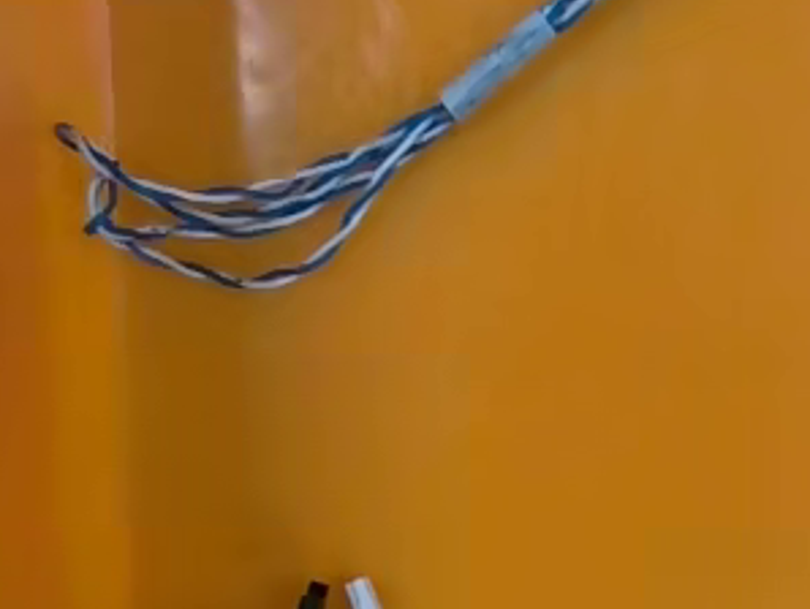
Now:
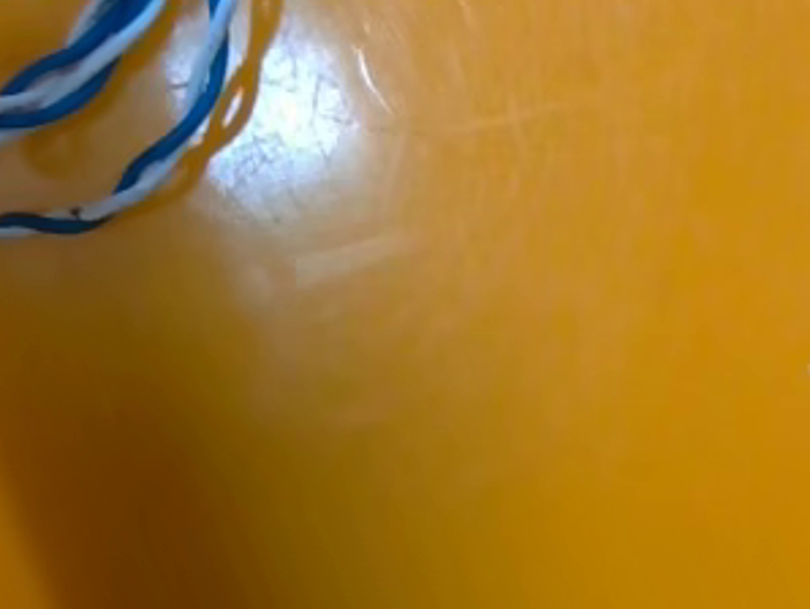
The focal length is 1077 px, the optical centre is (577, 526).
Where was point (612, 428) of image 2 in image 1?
[460, 457]
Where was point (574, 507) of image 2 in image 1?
[431, 487]
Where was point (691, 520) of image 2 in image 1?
[482, 509]
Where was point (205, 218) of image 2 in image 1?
[300, 299]
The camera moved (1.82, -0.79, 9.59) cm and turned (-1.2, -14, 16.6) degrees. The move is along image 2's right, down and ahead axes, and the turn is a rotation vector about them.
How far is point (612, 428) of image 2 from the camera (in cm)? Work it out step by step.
In image 1: (460, 457)
Lens distortion: small
With the camera's turn undone = (460, 457) rotated by (1.2, 14, -16.6) degrees = (703, 433)
Disparity in x = 703 − 612 = 91 px
Pixels from centre = 703 − 577 = 126 px
Depth = (focal length × move right − pixels from centre × move ahead) ÷ disparity = (1077 × 1.82 − 126 × 9.59) ÷ 91 = (1960.14 − 1208.34) ÷ 91 = 751.8 ÷ 91 = 8.3 cm
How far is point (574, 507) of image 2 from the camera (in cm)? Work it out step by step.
In image 1: (431, 487)
Lens distortion: small
With the camera's turn undone = (431, 487) rotated by (1.2, 14, -16.6) degrees = (684, 470)
Disparity in x = 684 − 574 = 110 px
Pixels from centre = 684 − 577 = 107 px
Depth = (focal length × move right − pixels from centre × move ahead) ÷ disparity = (1077 × 1.82 − 107 × 9.59) ÷ 110 = (1960.14 − 1026.13) ÷ 110 = 934.01 ÷ 110 = 8.5 cm
